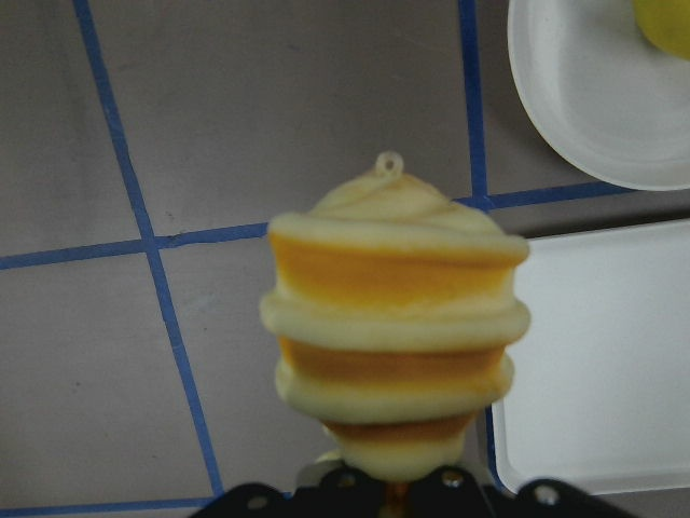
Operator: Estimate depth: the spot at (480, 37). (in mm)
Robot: 309 millimeters
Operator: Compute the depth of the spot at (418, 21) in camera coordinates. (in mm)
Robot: 308 millimeters
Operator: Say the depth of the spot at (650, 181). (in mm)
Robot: 309 millimeters
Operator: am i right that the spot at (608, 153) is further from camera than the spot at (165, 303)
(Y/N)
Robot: N
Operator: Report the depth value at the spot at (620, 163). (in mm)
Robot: 318 millimeters
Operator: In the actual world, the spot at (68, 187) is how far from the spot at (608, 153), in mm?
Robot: 368 millimeters
